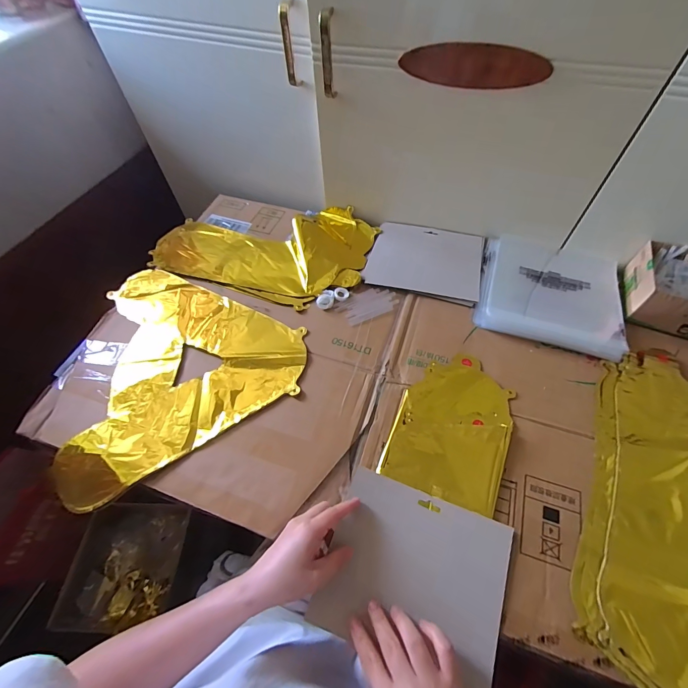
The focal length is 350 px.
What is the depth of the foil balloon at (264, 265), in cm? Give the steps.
Edges: (150, 263), (374, 242)
True size ≈ 42.8 cm
Apparent size = √((374 - 150)² + (263 - 242)²) = 225 px
Distance = focal length × true size / apparent size = 350 × 42.8 / 225 = 66.6 cm
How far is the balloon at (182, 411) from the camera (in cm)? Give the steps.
Edges: (161, 269), (81, 512)
True size ≈ 40.3 cm
Apparent size = √((161 - 81)² + (512 - 269)²) = 256 px
Distance = focal length × true size / apparent size = 350 × 40.3 / 256 = 55.1 cm
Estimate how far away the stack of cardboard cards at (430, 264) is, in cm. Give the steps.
Edges: (367, 256), (480, 278)
True size ≈ 20.9 cm
Apparent size = √((480 - 367)² + (278 - 256)²) = 115 px
Distance = focal length × true size / apparent size = 350 × 20.9 / 115 = 63.6 cm
